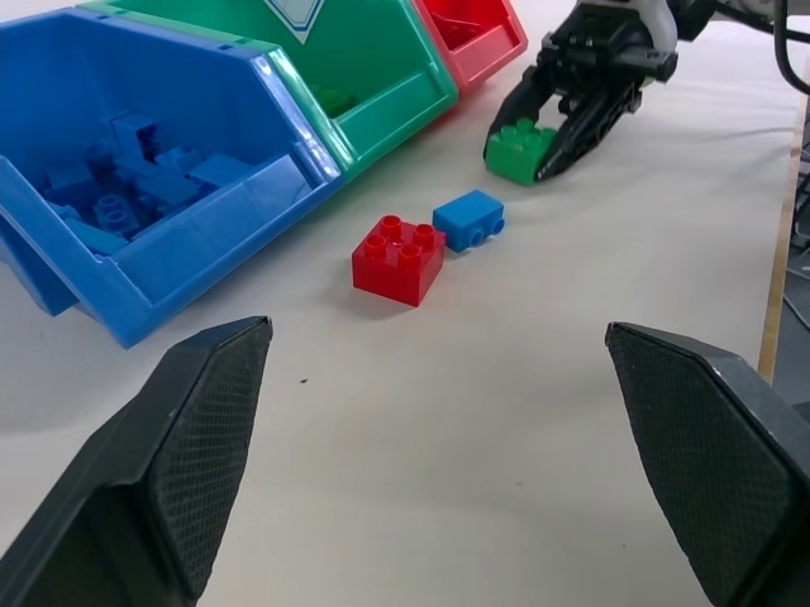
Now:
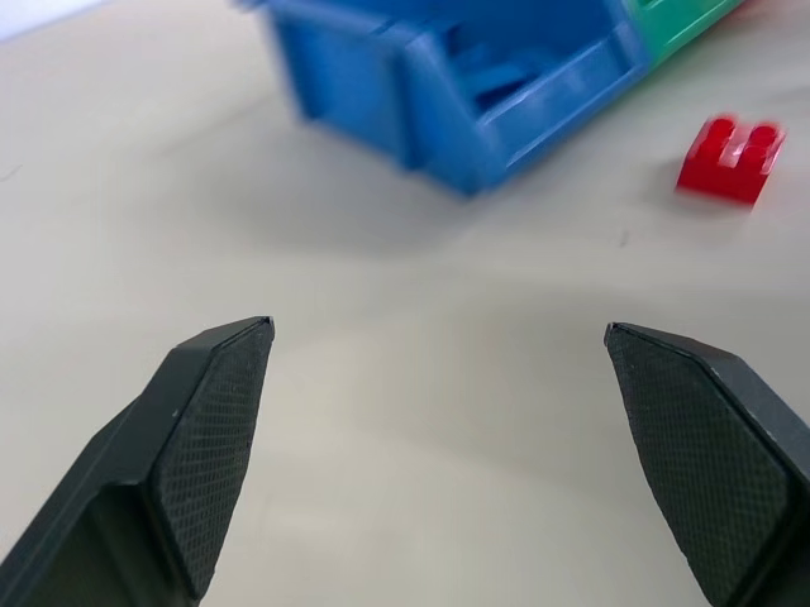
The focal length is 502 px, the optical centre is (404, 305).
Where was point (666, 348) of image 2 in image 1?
on the gripper
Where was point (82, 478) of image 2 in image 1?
on the gripper
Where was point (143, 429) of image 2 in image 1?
on the gripper
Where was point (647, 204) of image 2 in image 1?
[322, 305]
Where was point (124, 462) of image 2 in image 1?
on the gripper
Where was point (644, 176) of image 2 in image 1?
[326, 273]
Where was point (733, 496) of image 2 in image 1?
on the gripper
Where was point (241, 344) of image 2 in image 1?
on the gripper
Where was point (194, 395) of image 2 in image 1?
on the gripper
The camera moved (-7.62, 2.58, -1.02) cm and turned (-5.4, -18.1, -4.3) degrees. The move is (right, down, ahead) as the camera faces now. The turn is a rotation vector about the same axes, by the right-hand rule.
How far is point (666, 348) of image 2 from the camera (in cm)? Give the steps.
Same point in image 1: it moves with the camera, so can't triangulate
Depth by eye: about 8.2 cm
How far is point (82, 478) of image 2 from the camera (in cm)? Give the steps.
Same point in image 1: it moves with the camera, so can't triangulate
Depth by eye: about 5.7 cm
